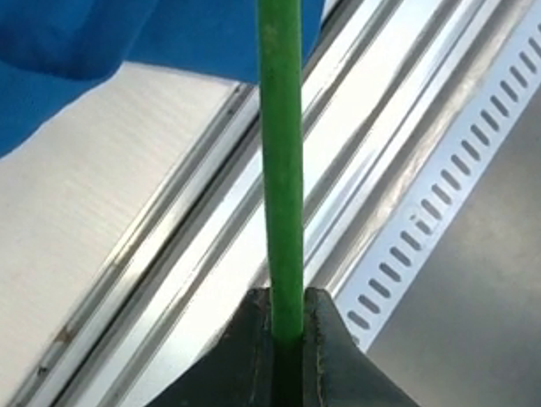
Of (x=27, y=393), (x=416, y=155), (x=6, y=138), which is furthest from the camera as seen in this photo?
(x=416, y=155)

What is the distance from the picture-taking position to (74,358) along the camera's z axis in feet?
1.08

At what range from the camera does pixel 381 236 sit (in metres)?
0.39

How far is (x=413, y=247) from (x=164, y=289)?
0.15 meters

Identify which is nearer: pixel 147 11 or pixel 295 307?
pixel 295 307

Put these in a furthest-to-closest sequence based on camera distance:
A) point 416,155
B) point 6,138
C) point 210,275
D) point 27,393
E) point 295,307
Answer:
point 416,155 > point 210,275 > point 27,393 > point 6,138 > point 295,307

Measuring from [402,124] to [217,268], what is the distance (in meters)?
0.13

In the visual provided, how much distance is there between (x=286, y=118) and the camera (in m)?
0.10

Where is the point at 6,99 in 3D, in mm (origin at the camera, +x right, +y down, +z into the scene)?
(-101, -40, 264)

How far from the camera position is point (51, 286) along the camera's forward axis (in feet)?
1.05

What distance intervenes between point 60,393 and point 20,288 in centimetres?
5.7

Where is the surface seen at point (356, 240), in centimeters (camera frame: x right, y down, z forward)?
(4.9, 2.1, 38.7)

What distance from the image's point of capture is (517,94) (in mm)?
418

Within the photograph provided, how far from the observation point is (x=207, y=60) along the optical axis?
0.33 m

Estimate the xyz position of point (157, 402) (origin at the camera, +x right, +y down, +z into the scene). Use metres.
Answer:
(-0.014, 0.025, 0.086)

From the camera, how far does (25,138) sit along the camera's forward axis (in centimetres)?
28.1

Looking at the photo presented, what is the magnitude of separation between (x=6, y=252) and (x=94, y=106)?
77 millimetres

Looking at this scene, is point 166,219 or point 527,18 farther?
point 527,18

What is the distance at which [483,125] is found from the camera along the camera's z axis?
41.1 centimetres

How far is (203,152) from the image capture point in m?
0.34

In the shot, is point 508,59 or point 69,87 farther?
point 508,59

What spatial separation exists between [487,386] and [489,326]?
0.04 metres
